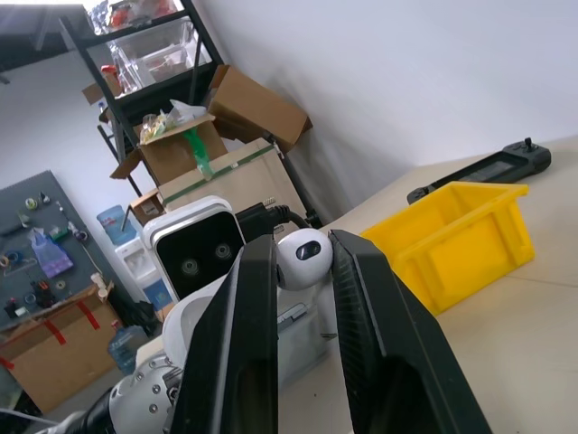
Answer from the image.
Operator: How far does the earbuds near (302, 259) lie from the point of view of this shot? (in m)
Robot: About 0.094 metres from the camera.
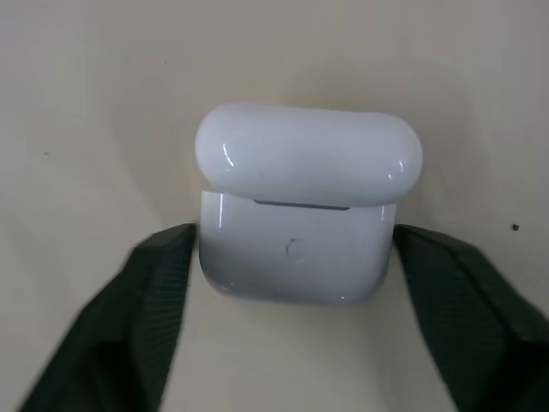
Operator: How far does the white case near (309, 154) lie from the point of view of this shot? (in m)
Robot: About 0.073 metres from the camera.
